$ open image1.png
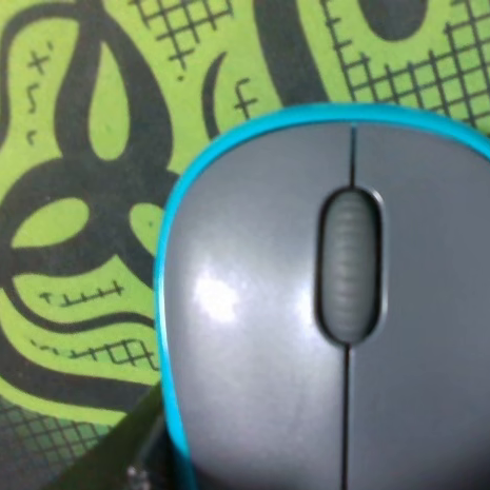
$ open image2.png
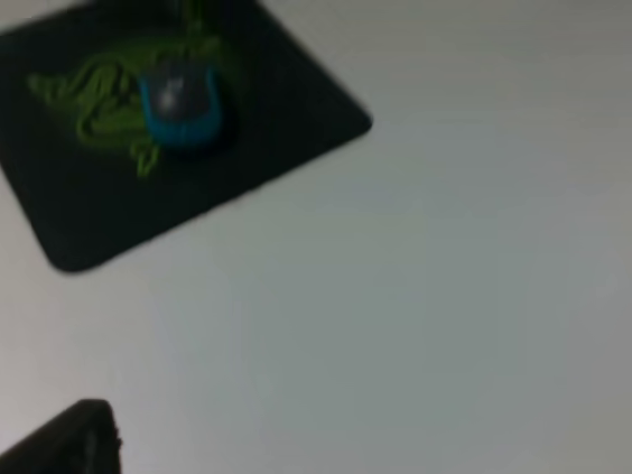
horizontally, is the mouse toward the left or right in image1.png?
right
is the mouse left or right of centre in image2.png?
left
